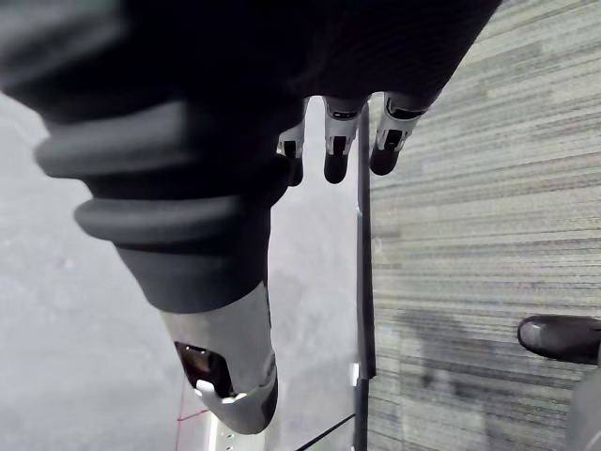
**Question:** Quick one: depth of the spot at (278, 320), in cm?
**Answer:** 45.0 cm, roughly.

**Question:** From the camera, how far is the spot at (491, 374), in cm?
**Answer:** Roughly 53.7 cm from the viewpoint.

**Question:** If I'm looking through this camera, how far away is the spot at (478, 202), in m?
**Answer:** Depth: 0.614 m.

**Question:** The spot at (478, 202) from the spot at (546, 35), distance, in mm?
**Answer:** Roughly 397 mm in a straight line.

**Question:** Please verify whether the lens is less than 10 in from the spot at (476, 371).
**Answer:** nope

